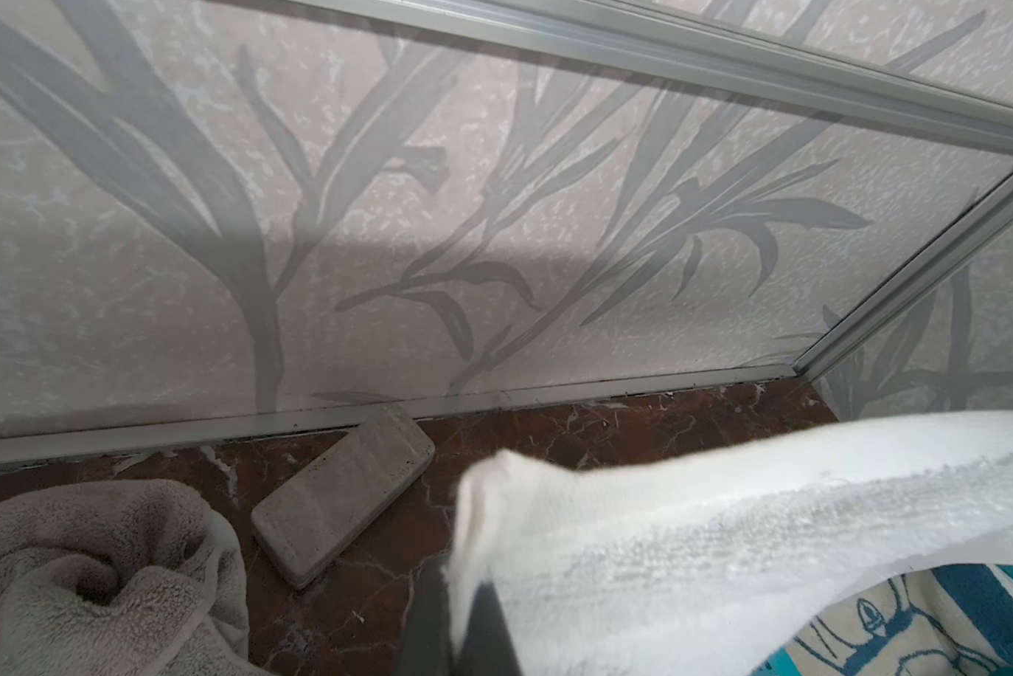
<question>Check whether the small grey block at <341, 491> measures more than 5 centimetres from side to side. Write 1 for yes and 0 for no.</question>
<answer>1</answer>
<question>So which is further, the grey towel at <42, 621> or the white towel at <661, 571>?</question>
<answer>The grey towel</answer>
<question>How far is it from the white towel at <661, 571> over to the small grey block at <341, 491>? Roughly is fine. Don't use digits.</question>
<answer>Thirty-four centimetres</answer>
